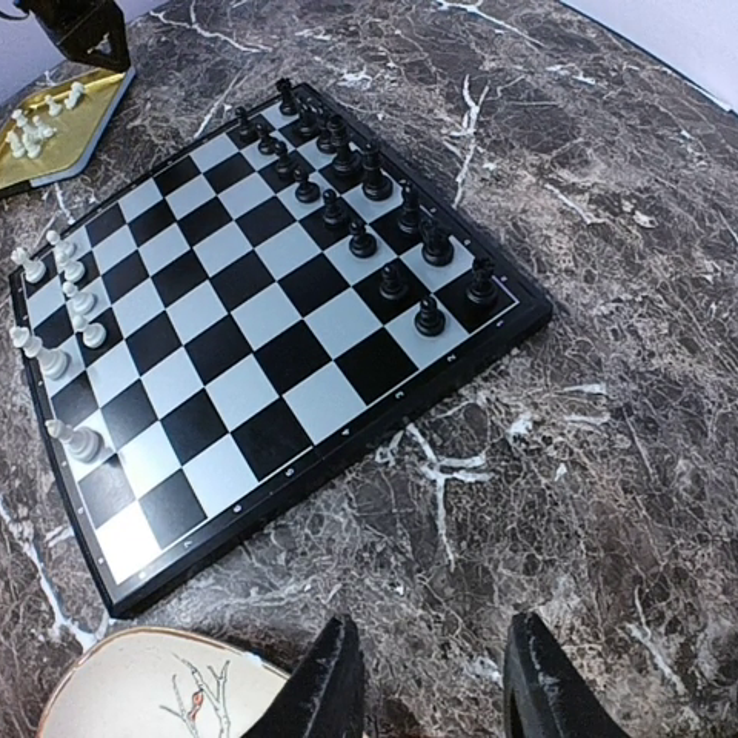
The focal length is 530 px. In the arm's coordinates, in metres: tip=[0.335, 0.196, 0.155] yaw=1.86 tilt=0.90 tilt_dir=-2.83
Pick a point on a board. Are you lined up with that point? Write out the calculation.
Board: pixel (255, 362)
Where the gripper would land, going straight down: (445, 621)
Gap right in the image ≈ -0.098 m
Gap up in the image ≈ 0.126 m
Image right, in the arm's axes = (cos(yaw), sin(yaw)) = (cos(1.86), sin(1.86)) = (-0.285, 0.958)
Image up, in the arm's axes = (-sin(yaw), cos(yaw)) = (-0.958, -0.285)
Move = gap right × image right + gap up × image up = -0.098 × (-0.285, 0.958) + 0.126 × (-0.958, -0.285) = (-0.093, -0.130) m
New position = tip + move = (0.335, 0.196) + (-0.093, -0.130) = (0.242, 0.066) m
Distance to move = √((-0.093)² + (-0.130)²) = 0.160 m
Lined up (within 0.02 m)? 0.160 ≥ 0.02, so no
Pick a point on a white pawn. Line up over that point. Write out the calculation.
White pawn: pixel (82, 442)
Where the gripper would land, going straight down: (445, 621)
Gap right in the image ≈ -0.195 m
Gap up in the image ≈ 0.077 m
Image right, in the arm's axes = (cos(yaw), sin(yaw)) = (cos(1.86), sin(1.86)) = (-0.285, 0.958)
Image up, in the arm's axes = (-sin(yaw), cos(yaw)) = (-0.958, -0.285)
Move = gap right × image right + gap up × image up = -0.195 × (-0.285, 0.958) + 0.077 × (-0.958, -0.285) = (-0.018, -0.209) m
New position = tip + move = (0.335, 0.196) + (-0.018, -0.209) = (0.317, -0.013) m
Distance to move = √((-0.018)² + (-0.209)²) = 0.210 m
Lined up to begin with (within 0.02 m)? 0.210 ≥ 0.02, so no
